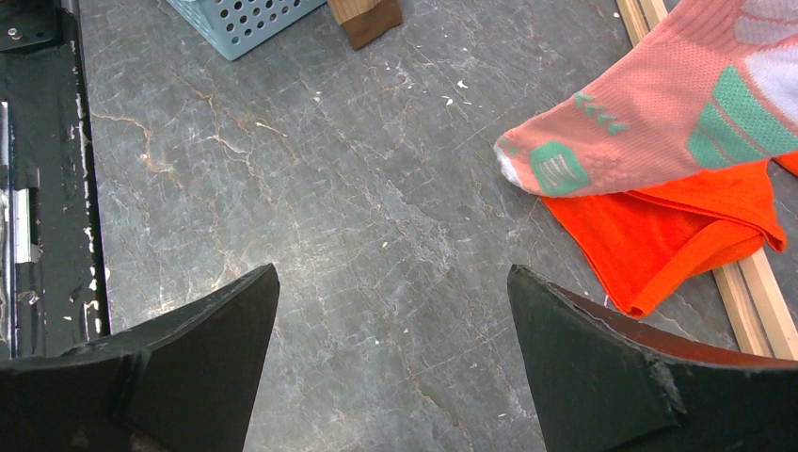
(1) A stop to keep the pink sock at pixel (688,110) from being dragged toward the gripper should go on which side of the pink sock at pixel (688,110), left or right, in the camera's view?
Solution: left
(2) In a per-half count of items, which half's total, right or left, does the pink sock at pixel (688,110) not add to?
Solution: left
